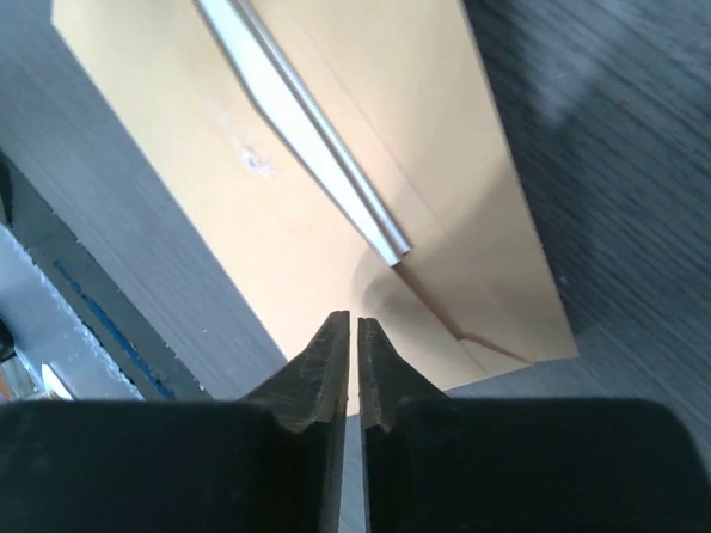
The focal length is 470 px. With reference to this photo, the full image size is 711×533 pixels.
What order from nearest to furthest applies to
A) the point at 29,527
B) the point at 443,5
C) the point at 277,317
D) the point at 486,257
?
1. the point at 29,527
2. the point at 443,5
3. the point at 486,257
4. the point at 277,317

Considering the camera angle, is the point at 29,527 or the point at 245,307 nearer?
the point at 29,527

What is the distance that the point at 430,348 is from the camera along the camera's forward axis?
151 mm

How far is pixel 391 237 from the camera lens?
141 millimetres

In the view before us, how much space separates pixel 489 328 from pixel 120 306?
0.28 m

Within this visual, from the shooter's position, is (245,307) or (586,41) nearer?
(586,41)

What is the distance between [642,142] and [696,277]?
3.1 cm

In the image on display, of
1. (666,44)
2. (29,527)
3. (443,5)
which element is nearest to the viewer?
(29,527)

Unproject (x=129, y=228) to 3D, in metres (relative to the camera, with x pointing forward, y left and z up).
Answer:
(0.263, 0.127, 0.021)

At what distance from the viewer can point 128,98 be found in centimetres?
20.2

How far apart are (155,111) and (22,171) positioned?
0.21m

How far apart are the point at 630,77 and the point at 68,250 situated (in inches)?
14.54

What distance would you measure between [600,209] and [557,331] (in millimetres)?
35

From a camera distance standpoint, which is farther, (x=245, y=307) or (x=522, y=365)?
(x=245, y=307)

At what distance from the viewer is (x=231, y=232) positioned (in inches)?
7.76

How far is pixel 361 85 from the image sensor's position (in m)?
0.12

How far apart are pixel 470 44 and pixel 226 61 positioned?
8.5cm

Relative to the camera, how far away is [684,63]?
0.271 ft

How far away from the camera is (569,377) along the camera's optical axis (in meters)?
0.12

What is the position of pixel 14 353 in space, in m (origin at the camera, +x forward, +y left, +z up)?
(0.704, 0.515, -0.131)

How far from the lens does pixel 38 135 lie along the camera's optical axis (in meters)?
0.29

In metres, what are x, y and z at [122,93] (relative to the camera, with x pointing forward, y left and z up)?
(0.204, 0.101, 0.075)

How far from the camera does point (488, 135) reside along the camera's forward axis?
10.9 cm
